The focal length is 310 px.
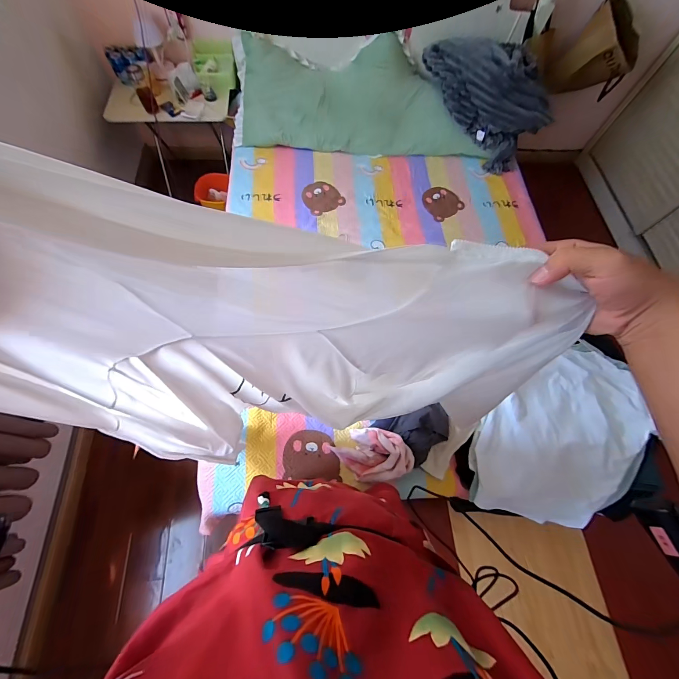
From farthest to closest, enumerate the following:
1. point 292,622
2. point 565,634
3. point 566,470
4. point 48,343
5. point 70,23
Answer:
point 70,23 > point 565,634 > point 566,470 > point 48,343 > point 292,622

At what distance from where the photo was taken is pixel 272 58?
4.609 ft

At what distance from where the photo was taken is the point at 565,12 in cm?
141.1

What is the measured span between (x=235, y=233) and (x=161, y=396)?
37.8 centimetres

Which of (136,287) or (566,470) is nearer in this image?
(136,287)

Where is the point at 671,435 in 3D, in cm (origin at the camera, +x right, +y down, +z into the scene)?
(30.1, 8.7, 28.0)

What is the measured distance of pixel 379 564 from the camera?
324mm

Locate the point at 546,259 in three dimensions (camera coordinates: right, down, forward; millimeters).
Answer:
(199, -77, 296)

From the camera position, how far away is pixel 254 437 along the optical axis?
0.99m

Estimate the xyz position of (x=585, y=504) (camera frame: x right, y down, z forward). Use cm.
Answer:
(75.7, 50.9, 94.7)

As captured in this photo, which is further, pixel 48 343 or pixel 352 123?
pixel 352 123

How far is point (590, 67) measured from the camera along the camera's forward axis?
4.481 ft

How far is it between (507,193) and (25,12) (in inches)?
79.90

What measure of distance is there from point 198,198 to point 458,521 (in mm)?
1987

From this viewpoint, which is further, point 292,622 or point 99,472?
point 99,472

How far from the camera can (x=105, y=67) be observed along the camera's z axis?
1513mm

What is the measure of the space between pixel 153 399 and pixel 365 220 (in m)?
1.16

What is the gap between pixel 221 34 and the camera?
1.47 meters

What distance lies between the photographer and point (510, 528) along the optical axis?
1212 millimetres

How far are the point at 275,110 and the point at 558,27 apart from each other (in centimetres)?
140.3

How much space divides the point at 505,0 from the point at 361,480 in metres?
1.96

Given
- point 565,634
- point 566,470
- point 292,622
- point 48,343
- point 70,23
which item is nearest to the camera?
point 292,622

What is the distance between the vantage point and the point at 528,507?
3.104ft
